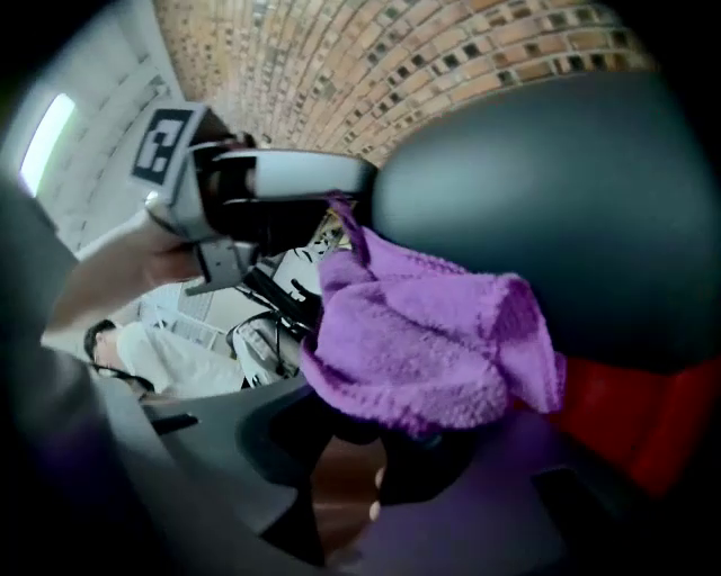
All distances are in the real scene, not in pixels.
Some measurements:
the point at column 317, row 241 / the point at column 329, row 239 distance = 7.0 inches
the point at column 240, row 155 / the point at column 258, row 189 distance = 0.9 inches
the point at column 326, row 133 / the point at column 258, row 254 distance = 46.8 inches
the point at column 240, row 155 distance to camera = 2.8 inches
